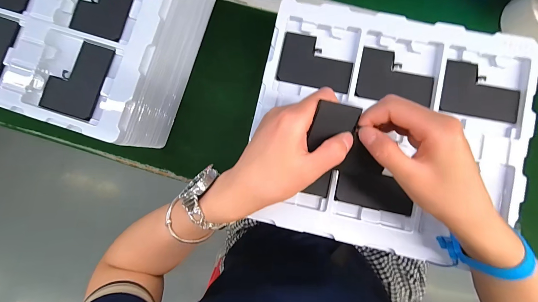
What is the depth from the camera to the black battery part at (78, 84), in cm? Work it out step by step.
Edges: (89, 42), (63, 114)
True span parallel to the image plane: about 9.2 cm
Span in pixels = sqrt((89 - 63)^2 + (114 - 42)^2) = 77 px
Focal length: about 260 px
Distance from the camera = focal length * true span / span in pixels = 260 * 9.2 / 77 = 31.1 cm
